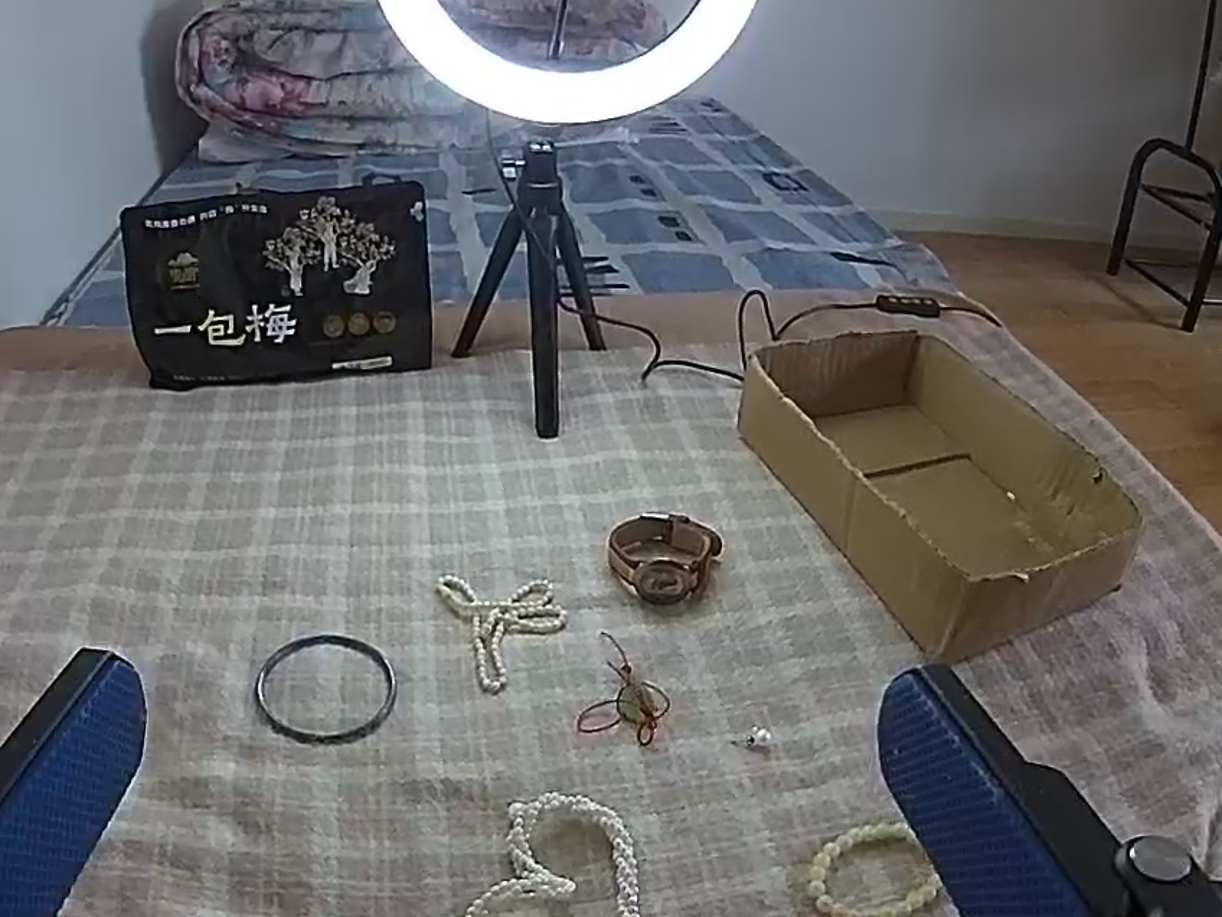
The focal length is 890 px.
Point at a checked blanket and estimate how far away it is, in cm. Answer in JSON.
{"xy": [211, 511], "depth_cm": 54.9}
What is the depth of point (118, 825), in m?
0.348
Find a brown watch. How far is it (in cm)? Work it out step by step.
Pixel: (663, 557)
Opposite edges: (607, 560), (718, 560)
Size in the image = 718 − 607 = 111 px
Real size ≈ 6.3 cm
Distance = focal length × real size / size in the image = 890 × 6.3 / 111 = 50.5 cm
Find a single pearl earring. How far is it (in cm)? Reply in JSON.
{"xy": [757, 737], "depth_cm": 39.7}
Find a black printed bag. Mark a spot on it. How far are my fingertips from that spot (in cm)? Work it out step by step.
Where the fingertips would meet: at (500, 645), depth ≈ 13.1 cm
Black printed bag: at (277, 303), depth ≈ 66.7 cm
Forward = object depth − fingertip depth = 66.7 − 13.1 = 53.6 cm
Right of the fingertips ≈ -17.2 cm
Down from the fingertips ≈ -11.9 cm
Straight-line distance = √(forward² + right² + down²) = √(53.6² + (-17.2)² + (-11.9)²) = 57.5 cm
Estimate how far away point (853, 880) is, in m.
0.329
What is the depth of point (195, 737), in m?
0.396
